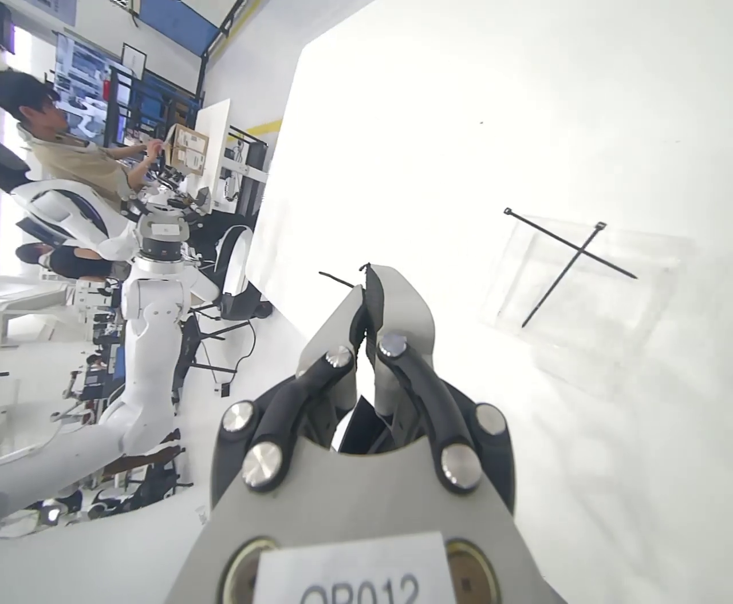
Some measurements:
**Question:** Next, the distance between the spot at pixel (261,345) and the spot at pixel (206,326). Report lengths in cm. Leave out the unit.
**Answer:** 121.5

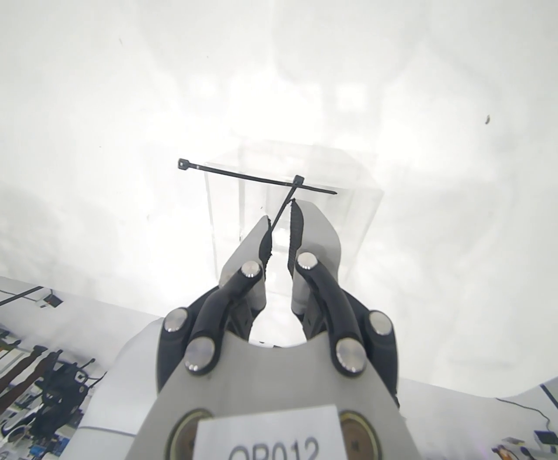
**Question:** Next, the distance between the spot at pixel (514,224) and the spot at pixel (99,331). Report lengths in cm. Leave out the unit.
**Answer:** 350.4

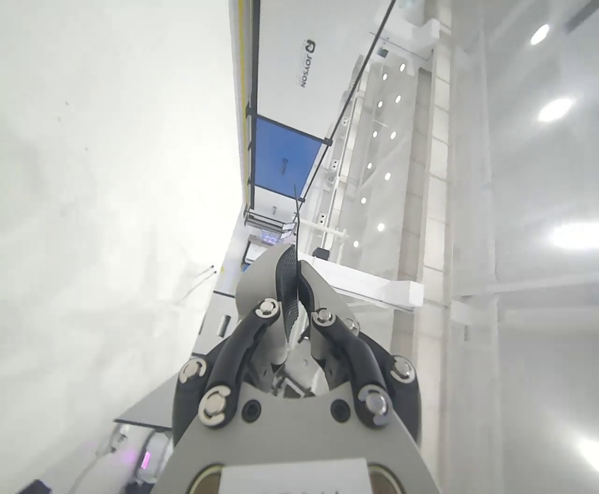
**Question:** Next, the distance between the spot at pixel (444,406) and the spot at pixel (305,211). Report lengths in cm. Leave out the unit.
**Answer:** 427.1

